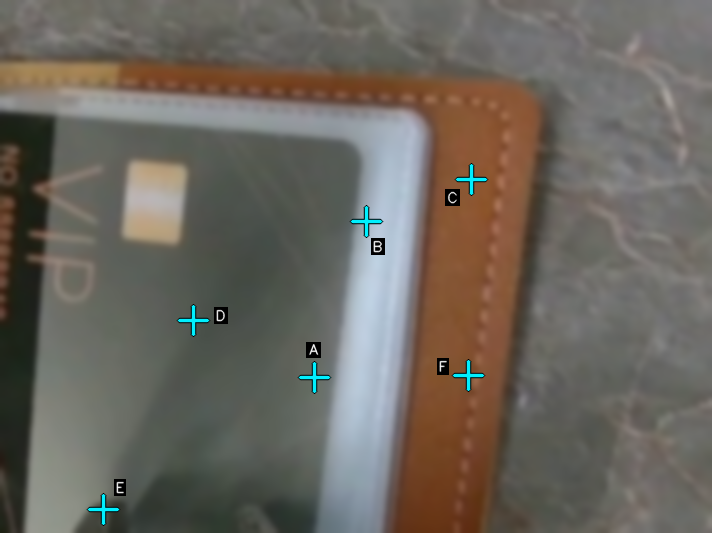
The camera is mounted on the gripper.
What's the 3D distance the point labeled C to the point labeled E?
About 6.6 cm.
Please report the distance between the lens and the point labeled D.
Its depth is about 14.9 cm.
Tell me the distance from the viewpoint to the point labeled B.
The point labeled B sits about 14.9 cm away.
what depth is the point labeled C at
15.1 cm or so.
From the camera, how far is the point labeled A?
The camera is 14.9 cm from the point labeled A.
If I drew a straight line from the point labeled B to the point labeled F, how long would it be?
It's about 2.5 cm.
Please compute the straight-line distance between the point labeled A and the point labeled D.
approx 1.9 cm
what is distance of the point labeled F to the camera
About 15.0 cm.
